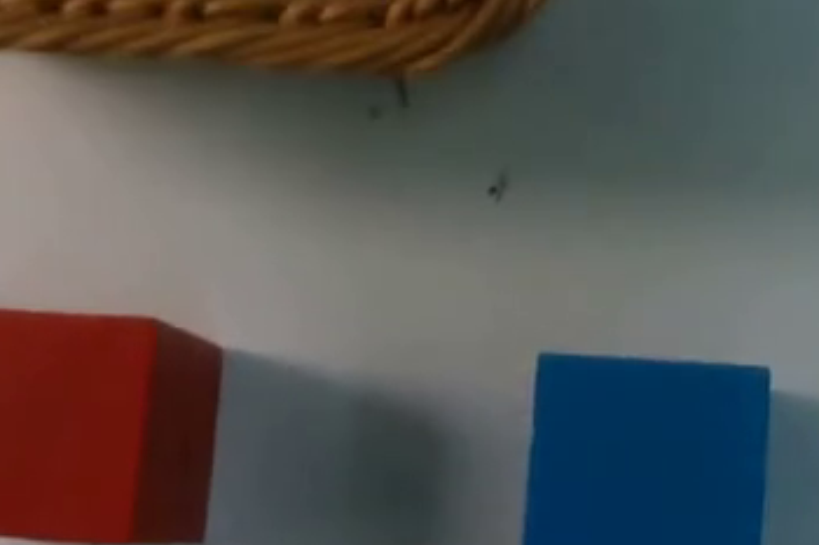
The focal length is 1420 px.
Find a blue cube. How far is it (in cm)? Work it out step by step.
Pixel: (647, 471)
Endpoints: (529, 467), (765, 483)
Span in pixels = √((765 - 529)² + (483 - 467)²) = 237 px
Actual span ≈ 5.0 cm
Distance = focal length · actual span / span in pixels = 1420 · 5.0 / 237 = 30.0 cm
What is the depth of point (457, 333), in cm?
36.0
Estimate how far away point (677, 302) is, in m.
0.360
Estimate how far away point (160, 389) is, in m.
0.317
